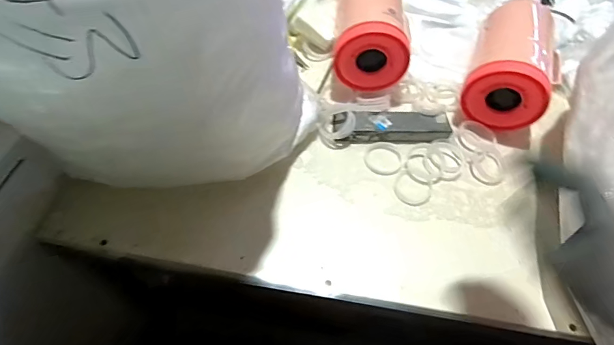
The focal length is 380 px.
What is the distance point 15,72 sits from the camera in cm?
30.5

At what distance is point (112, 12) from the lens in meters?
0.272

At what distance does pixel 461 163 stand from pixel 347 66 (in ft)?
0.818

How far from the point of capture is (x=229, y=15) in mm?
332

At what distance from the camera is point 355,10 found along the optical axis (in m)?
0.670

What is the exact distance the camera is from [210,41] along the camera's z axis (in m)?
0.337

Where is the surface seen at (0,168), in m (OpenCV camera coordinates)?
(-0.367, -0.005, 0.451)

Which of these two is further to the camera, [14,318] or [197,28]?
[14,318]

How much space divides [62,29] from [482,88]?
0.577 meters

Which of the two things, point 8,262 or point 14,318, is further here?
point 14,318

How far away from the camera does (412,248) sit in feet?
1.735

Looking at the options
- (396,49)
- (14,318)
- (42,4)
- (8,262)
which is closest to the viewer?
(42,4)

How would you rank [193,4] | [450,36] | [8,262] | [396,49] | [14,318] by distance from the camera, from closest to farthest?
[193,4] → [8,262] → [14,318] → [396,49] → [450,36]

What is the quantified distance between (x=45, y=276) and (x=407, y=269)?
51.3 centimetres

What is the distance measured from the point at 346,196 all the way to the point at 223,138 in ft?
0.712

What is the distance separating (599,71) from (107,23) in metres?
0.615

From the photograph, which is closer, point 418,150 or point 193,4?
point 193,4

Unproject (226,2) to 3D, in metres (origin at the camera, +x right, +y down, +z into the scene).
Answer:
(-0.068, -0.145, 0.320)

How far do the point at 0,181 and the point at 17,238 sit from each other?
73 mm

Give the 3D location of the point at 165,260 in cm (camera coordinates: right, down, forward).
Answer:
(-18.9, 11.8, 50.2)

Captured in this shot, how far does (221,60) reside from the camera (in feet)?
1.179

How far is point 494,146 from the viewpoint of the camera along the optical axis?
630 millimetres

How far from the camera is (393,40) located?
0.613 m
